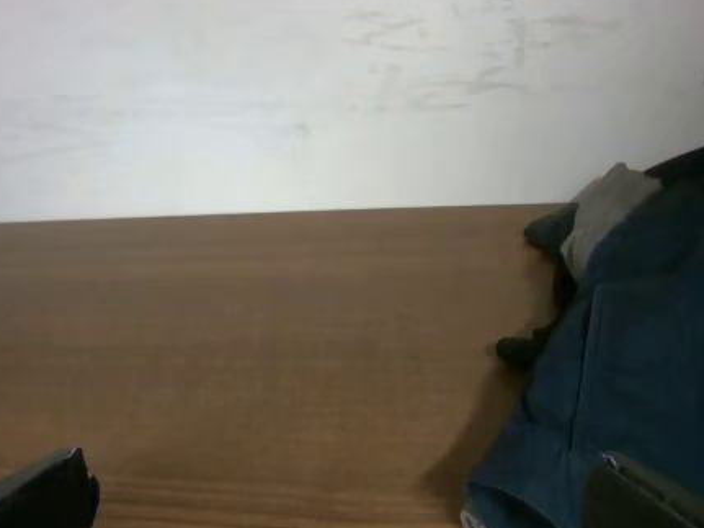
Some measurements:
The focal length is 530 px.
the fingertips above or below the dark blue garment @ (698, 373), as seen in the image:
below
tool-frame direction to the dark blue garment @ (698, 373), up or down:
down
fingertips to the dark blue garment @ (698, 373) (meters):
0.272
